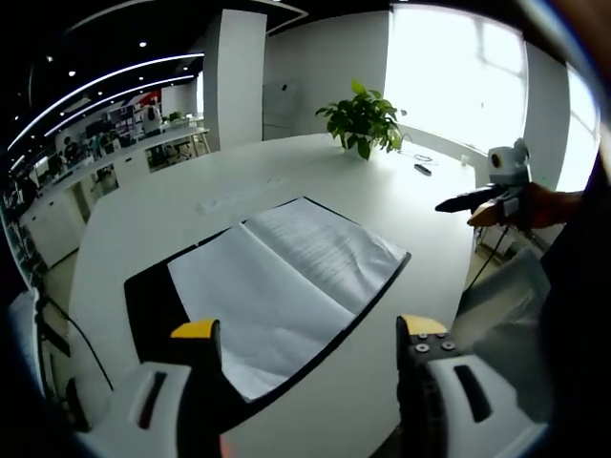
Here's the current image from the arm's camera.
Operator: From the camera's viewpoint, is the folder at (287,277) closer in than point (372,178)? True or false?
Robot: true
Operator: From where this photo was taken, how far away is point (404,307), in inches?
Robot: 10.8 inches
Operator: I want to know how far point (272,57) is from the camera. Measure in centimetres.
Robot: 263.9 centimetres
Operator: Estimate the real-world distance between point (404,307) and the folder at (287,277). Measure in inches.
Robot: 7.6 inches
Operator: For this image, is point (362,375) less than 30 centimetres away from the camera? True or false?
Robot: true
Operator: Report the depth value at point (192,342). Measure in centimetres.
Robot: 7.2 centimetres
